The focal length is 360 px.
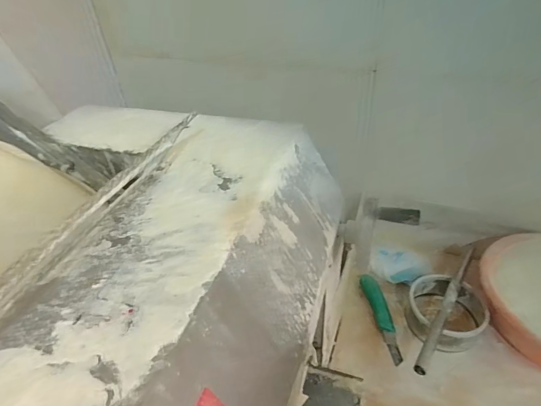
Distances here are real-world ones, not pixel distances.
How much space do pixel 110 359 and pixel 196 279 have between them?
0.073m

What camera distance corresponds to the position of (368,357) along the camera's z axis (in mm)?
604

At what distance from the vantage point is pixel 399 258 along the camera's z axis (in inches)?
27.30

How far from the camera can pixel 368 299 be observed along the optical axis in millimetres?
665

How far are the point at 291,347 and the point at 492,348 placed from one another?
43.0 cm

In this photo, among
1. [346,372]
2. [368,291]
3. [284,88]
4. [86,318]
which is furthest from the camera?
[284,88]

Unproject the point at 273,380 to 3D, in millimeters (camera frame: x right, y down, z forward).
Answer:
(2, 141, 287)

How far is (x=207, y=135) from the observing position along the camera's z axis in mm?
428

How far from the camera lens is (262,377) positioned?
0.907ft

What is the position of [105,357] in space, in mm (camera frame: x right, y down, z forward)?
(-100, 94, 218)

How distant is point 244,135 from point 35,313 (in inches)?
10.57

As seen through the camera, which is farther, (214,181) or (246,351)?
(214,181)

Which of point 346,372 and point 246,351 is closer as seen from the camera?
point 246,351

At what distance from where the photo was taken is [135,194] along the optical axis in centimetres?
35.0

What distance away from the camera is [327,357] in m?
0.610

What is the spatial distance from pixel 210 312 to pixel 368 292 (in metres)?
0.481

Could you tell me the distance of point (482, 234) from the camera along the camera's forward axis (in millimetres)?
647

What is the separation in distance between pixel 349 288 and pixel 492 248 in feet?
0.843

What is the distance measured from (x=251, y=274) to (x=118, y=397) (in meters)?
0.127

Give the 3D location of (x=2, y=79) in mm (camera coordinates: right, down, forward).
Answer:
(-436, -201, 584)

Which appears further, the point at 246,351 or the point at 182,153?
the point at 182,153

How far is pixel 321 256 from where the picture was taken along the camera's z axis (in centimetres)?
39.1

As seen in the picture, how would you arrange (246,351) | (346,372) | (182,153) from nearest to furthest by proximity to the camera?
(246,351), (182,153), (346,372)
